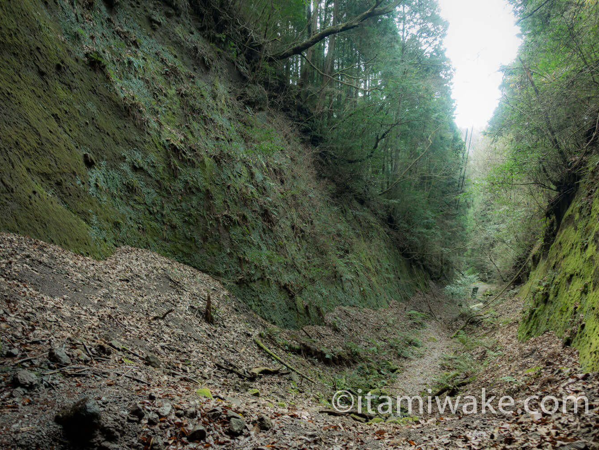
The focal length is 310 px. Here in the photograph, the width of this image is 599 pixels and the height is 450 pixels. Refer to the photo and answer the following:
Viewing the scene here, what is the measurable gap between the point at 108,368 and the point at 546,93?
1202 centimetres

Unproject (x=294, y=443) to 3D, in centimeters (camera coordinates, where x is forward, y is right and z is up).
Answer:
(367, -6, -256)

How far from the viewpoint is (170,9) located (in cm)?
1129

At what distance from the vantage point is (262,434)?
3.64 meters

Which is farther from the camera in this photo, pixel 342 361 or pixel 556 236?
pixel 556 236

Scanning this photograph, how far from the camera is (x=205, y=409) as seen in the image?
3597mm

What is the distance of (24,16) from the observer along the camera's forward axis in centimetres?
621

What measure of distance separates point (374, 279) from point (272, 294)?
8.68m

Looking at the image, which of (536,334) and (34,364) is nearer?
(34,364)

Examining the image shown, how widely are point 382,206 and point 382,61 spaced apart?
9.01m

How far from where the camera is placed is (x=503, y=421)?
4.33m

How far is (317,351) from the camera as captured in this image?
8137 mm

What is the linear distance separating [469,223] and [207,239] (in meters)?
24.8

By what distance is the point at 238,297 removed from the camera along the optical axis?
8.37 m

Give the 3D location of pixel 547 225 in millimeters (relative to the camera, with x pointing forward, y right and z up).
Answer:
(10681, 8276, -24)

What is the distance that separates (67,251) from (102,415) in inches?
146

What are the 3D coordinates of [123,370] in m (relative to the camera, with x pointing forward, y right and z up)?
(3.85, -2.19, -1.81)

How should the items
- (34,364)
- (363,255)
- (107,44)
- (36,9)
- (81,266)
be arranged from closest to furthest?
(34,364), (81,266), (36,9), (107,44), (363,255)

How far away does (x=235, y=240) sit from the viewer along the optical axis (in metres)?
9.26

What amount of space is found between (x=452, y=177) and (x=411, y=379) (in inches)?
878

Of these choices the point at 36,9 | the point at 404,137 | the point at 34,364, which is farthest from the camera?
the point at 404,137

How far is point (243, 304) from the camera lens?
830cm

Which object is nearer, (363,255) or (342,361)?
(342,361)
